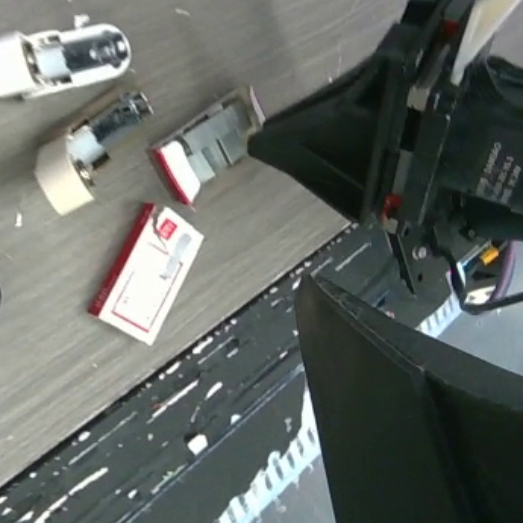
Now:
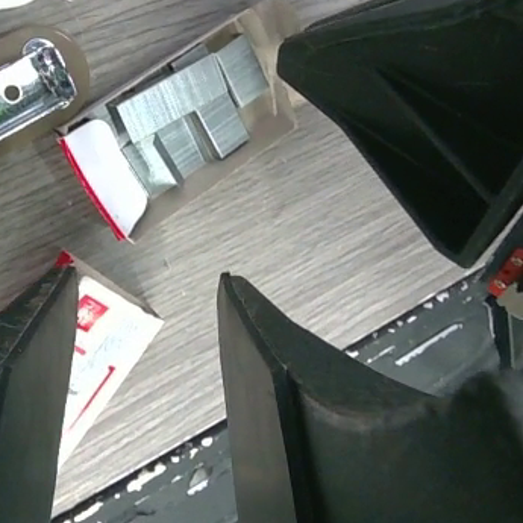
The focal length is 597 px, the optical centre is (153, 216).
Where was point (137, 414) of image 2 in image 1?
[192, 303]
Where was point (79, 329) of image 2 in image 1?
[164, 238]
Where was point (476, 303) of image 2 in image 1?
[376, 229]
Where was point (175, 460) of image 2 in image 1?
[217, 333]
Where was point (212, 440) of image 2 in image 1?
[237, 320]
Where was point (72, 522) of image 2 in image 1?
[165, 374]
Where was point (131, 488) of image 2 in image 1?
[195, 352]
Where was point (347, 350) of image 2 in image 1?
[305, 262]
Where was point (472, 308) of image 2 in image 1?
[373, 232]
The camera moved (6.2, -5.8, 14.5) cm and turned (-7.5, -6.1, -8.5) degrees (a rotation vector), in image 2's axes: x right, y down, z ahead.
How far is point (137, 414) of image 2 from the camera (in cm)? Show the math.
In image 1: (192, 303)
Lens distortion: small
Without the rotation = (192, 303) rotated by (7.5, 6.1, 8.5) degrees = (248, 235)
Disparity in y = 235 - 414 = -179 px
Pixels from centre = 235 - 216 = 19 px
Depth = (focal length * move down - pixels from centre * move ahead) / disparity = (597 * (-5.8) - 19 * 14.5) / (-179) = (-3462.6 - 275.5) / (-179) = -3738.1 / (-179) = 20.9 cm
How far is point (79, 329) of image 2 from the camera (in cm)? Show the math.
In image 1: (164, 238)
Lens distortion: small
Without the rotation = (164, 238) rotated by (7.5, 6.1, 8.5) degrees = (230, 166)
Disparity in y = 166 - 329 = -163 px
Pixels from centre = 166 - 216 = -50 px
Depth = (focal length * move down - pixels from centre * move ahead) / disparity = (597 * (-5.8) - (-50) * 14.5) / (-163) = (-3462.6 - (-725)) / (-163) = -2737.6 / (-163) = 16.8 cm
